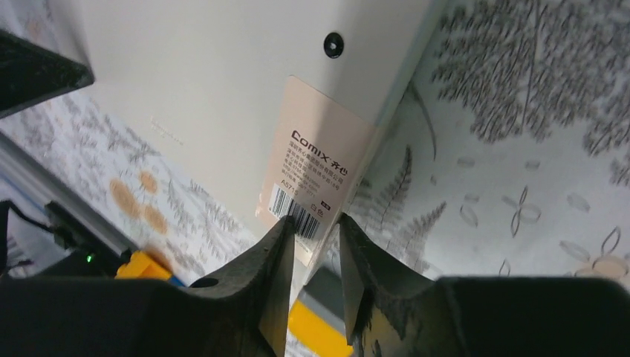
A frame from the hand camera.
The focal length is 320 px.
Judge whether the spot at pixel (143, 166) lies more than 10 cm away from the camera.
Answer: yes
Length of the straight line joining the spot at pixel (570, 21) and the spot at pixel (143, 166)?
Answer: It's about 25.6 cm.
Which one is more in the foreground, the spot at pixel (468, 146) or the spot at pixel (570, 21)?
Answer: The nearer one is the spot at pixel (570, 21).
Quick one: depth of the spot at pixel (187, 56)?
Answer: 14.2 cm from the camera.
